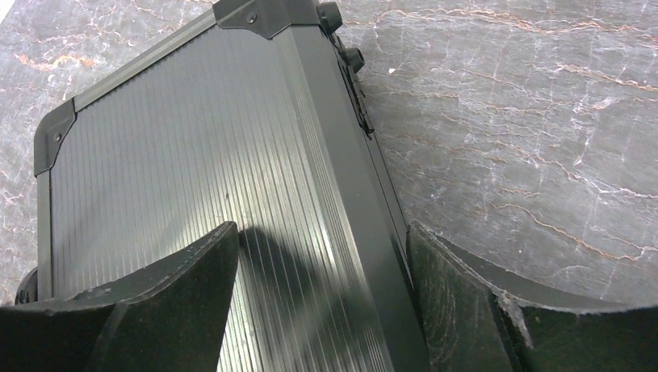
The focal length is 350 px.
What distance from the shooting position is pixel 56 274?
194 millimetres

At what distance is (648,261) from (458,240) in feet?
0.296

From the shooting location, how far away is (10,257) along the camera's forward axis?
37.5 cm

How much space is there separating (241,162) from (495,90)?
164 mm

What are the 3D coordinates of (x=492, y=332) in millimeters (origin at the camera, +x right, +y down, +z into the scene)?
(34, 31, 73)

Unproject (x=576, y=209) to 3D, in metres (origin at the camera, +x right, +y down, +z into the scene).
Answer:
(0.136, 0.013, 0.191)

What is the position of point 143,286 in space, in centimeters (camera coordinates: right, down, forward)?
(-4.2, 2.3, 7.8)

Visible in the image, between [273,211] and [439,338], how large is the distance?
3.16 inches

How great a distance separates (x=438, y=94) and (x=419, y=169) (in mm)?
53

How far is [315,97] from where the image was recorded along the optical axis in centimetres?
15.5

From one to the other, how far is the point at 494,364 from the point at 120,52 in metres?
0.438

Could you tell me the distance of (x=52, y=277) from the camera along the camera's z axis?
0.640ft

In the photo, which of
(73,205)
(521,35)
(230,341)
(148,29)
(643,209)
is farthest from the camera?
(148,29)

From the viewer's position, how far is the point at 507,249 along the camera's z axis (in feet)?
0.653

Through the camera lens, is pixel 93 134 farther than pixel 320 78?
Yes

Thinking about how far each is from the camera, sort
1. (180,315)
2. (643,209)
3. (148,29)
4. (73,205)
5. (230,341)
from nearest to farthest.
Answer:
(180,315) < (230,341) < (643,209) < (73,205) < (148,29)

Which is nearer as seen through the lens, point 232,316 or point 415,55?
point 232,316

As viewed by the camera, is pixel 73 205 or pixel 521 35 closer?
pixel 73 205

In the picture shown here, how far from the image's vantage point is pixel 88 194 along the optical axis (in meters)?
0.197

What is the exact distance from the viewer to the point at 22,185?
1.291 feet

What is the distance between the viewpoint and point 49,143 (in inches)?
8.56

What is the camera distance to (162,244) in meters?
0.169

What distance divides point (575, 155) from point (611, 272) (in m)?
0.065
